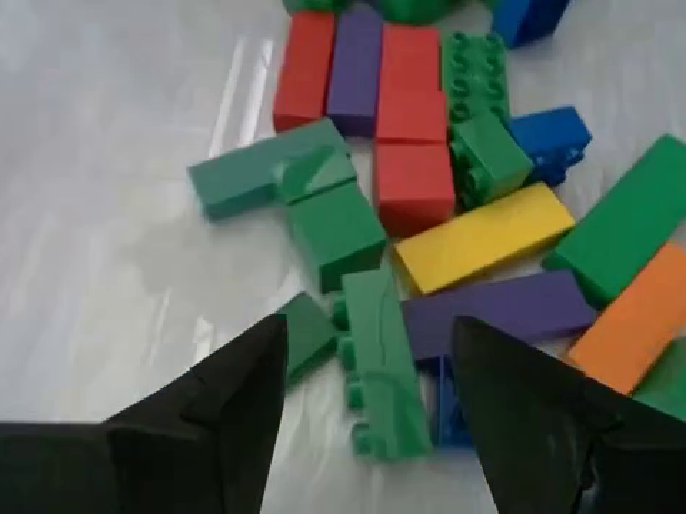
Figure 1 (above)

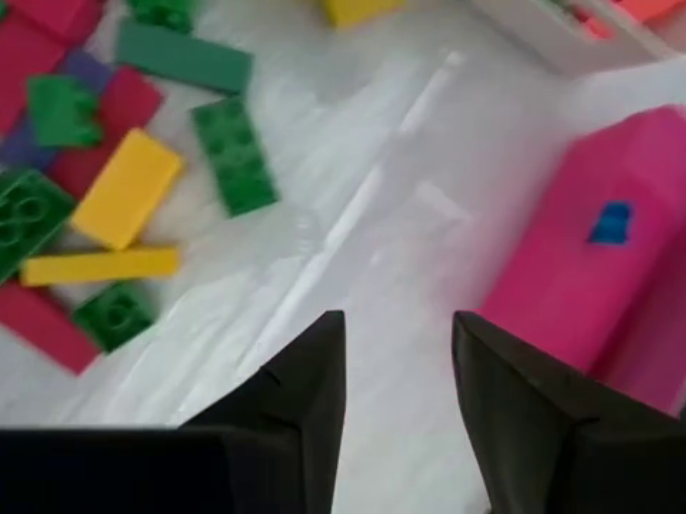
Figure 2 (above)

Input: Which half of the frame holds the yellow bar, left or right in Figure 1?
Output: right
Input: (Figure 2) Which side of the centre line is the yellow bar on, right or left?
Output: left
